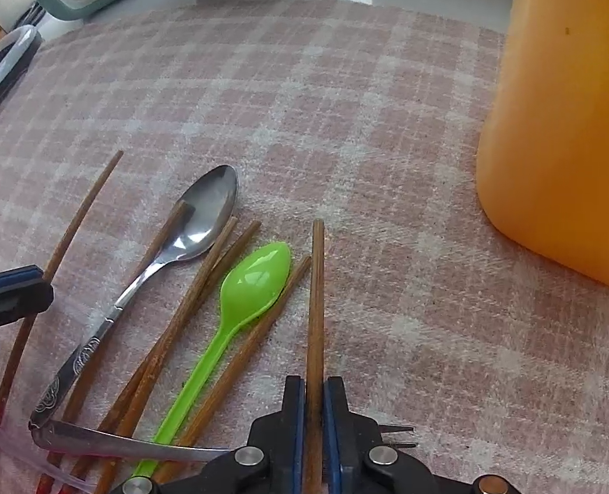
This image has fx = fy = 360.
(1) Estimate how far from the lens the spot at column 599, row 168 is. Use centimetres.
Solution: 7.6 cm
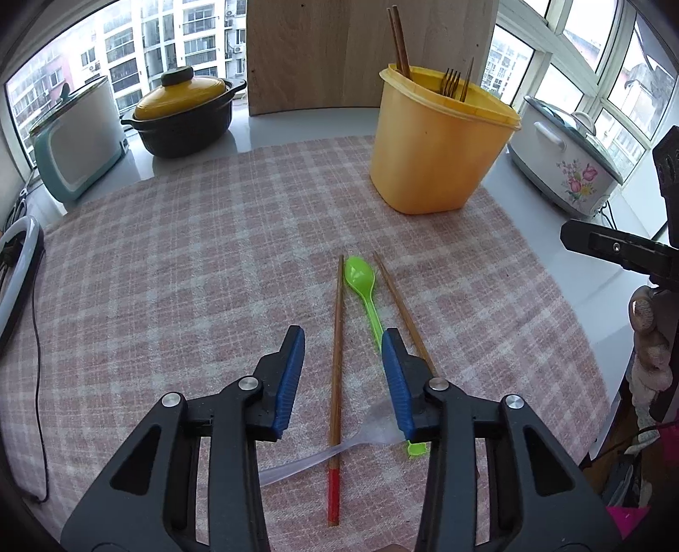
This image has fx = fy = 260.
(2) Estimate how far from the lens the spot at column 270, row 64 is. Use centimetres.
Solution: 32.4 cm
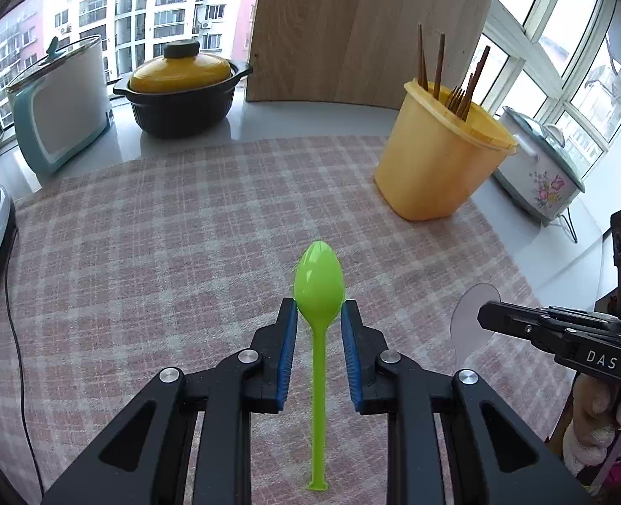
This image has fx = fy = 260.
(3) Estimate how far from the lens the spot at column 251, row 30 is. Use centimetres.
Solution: 28.3 cm
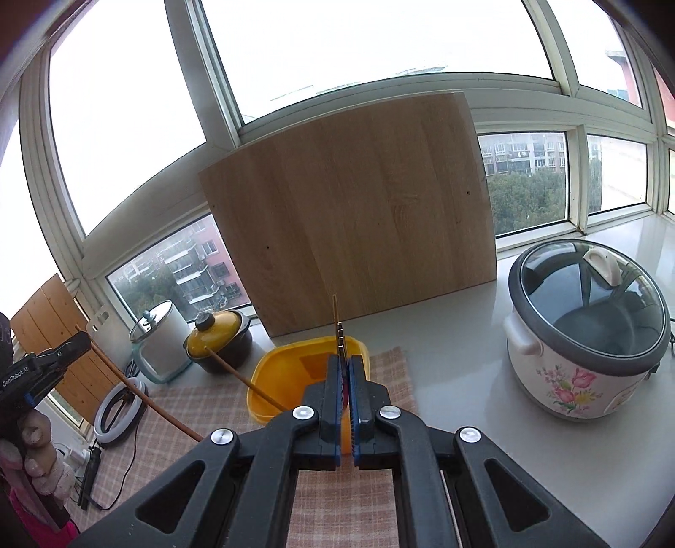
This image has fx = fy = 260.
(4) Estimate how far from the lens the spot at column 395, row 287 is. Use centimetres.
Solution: 53.6 cm
